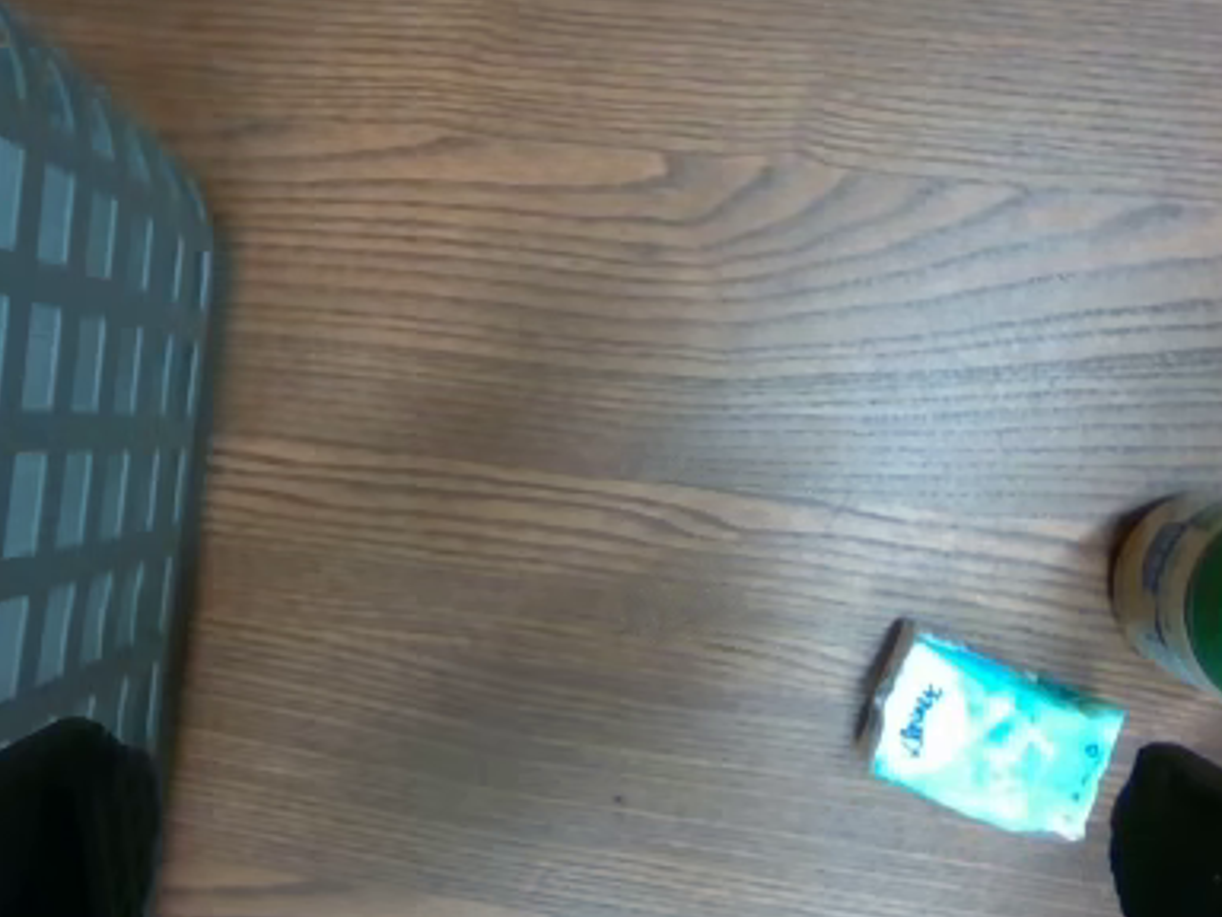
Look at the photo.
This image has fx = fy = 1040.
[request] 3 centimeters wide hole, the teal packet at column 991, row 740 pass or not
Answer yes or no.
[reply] No
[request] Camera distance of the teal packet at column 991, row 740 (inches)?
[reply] 13.5 inches
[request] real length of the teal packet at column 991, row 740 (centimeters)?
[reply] 7.7 centimeters
